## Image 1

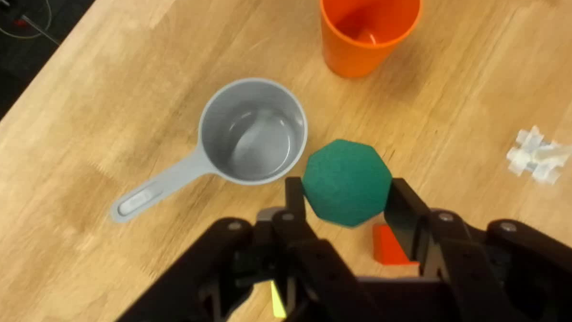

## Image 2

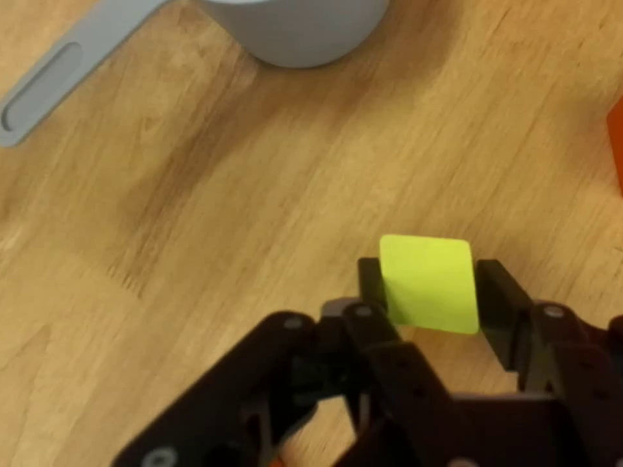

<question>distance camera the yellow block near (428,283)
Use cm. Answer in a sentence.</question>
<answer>The distance from the camera to the yellow block near (428,283) is 15.0 centimetres.</answer>
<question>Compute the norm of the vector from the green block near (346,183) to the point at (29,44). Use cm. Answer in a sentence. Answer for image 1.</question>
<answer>The distance of the green block near (346,183) from the point at (29,44) is about 135.3 centimetres.</answer>
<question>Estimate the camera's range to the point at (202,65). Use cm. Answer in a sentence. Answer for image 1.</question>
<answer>The z-distance from the camera to the point at (202,65) is 35.0 centimetres.</answer>
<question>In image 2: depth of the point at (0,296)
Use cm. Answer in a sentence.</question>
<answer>The depth of the point at (0,296) is 23.5 centimetres.</answer>
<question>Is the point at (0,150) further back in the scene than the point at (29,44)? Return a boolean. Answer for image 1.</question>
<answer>false</answer>
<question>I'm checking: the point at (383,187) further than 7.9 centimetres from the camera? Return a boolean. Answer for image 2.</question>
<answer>true</answer>
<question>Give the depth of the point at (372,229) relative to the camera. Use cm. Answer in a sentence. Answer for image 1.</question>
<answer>Relative to the camera, the point at (372,229) sits at a depth of 32.2 centimetres.</answer>
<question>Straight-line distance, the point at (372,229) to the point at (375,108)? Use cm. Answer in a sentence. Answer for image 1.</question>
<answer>The direct distance between the point at (372,229) and the point at (375,108) works out to 11.4 centimetres.</answer>
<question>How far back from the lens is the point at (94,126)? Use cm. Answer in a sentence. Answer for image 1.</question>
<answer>In camera coordinates, the point at (94,126) has a depth of 34.1 centimetres.</answer>
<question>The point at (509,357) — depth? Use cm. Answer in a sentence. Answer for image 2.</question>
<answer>The camera's distance to the point at (509,357) comes out to 13.5 centimetres.</answer>
